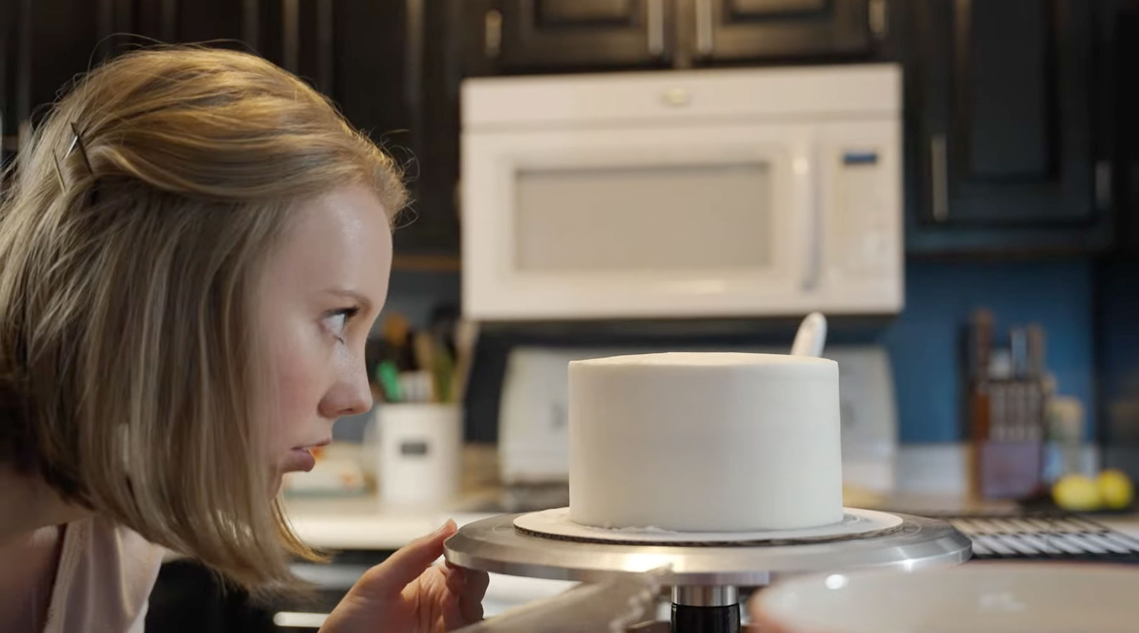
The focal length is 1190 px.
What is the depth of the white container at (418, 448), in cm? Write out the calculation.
Opposite edges: (417, 403), (417, 506)
Physical size: about 21.2 cm
Apparent size = 506 - 403 = 103 px
Distance = focal length * physical size / apparent size = 1190 * 21.2 / 103 = 244.9 cm
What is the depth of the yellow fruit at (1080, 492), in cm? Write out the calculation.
Opposite edges: (1051, 493), (1101, 493)
Physical size: about 9.2 cm
Apparent size = 1101 - 1051 = 50 px
Distance = focal length * physical size / apparent size = 1190 * 9.2 / 50 = 219.0 cm
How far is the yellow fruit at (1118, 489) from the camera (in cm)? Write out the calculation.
Opposite edges: (1114, 468), (1114, 510)
Physical size: about 7.7 cm
Apparent size = 510 - 468 = 42 px
Distance = focal length * physical size / apparent size = 1190 * 7.7 / 42 = 218.2 cm
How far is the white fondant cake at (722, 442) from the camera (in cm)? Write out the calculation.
Opposite edges: (569, 442), (840, 442)
Physical size: about 15.0 cm
Apparent size = 840 - 569 = 271 px
Distance = focal length * physical size / apparent size = 1190 * 15.0 / 271 = 65.9 cm
